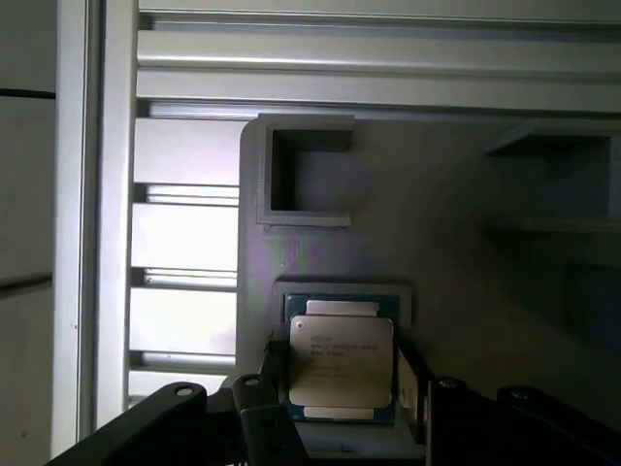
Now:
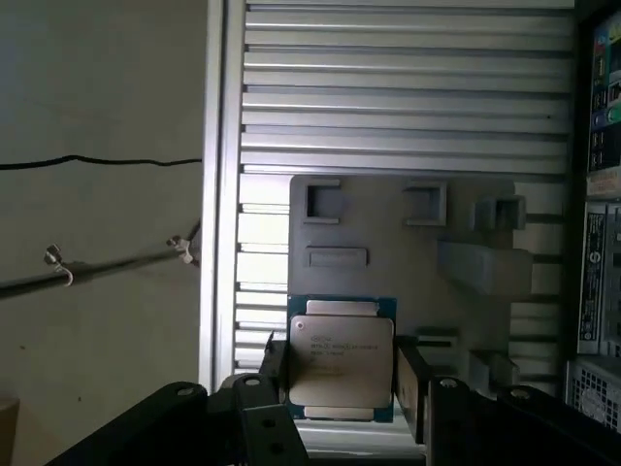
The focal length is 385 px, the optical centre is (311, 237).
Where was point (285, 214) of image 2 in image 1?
[232, 205]
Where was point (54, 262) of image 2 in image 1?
out of view
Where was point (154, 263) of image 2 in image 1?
hidden
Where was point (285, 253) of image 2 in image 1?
[233, 289]
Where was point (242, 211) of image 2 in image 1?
[142, 199]
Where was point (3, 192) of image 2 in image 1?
out of view
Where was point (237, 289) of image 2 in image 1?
[134, 362]
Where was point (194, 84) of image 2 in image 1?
hidden
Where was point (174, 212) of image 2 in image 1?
hidden
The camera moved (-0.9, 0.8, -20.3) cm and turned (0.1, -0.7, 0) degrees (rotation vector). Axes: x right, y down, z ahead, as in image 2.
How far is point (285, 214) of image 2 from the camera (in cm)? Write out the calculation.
In image 1: (232, 205)
Lens distortion: small
Corrected for the turn = (232, 205) rotated by (-0.1, 0.7, 0) degrees = (237, 206)
Parallax in x = 237 - 285 = -48 px
Pixels from centre = 237 - 311 = -74 px
Depth = (focal length * move right - pixels from centre * move ahead) / parallax = (385 * (-0.9) - (-74) * (-20.3)) / (-48) = (-346.5 - 1502.2) / (-48) = -1848.7 / (-48) = 38.5 cm
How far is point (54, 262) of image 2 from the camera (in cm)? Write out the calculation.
In image 1: out of view, so can't triangulate
Depth: about 47.8 cm
